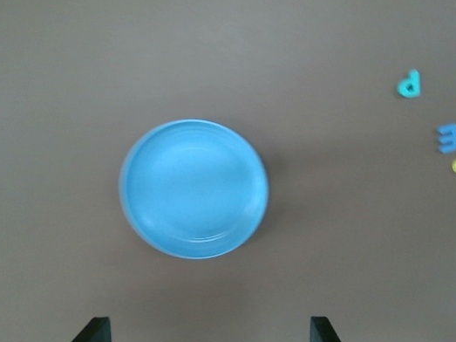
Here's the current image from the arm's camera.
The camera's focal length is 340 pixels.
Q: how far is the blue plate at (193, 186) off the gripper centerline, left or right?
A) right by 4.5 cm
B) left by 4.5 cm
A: B
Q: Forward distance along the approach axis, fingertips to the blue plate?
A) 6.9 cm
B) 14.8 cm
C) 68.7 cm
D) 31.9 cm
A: D
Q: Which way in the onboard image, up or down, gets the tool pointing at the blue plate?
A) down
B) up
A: B
